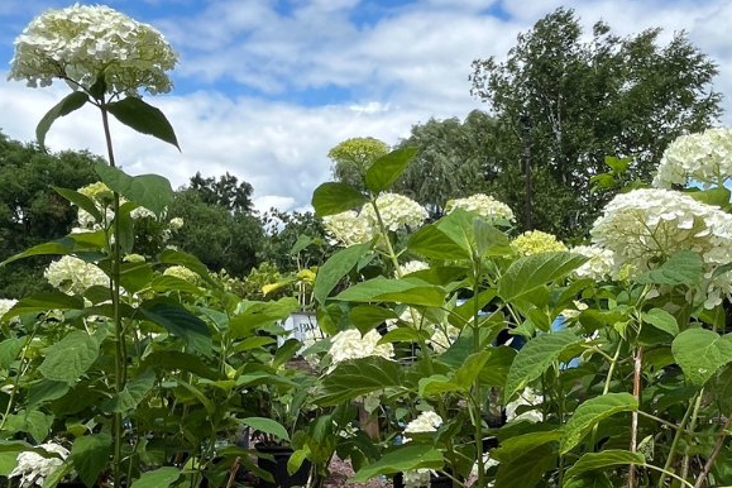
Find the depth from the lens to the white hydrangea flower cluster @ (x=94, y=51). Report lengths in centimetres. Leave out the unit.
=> 117.0
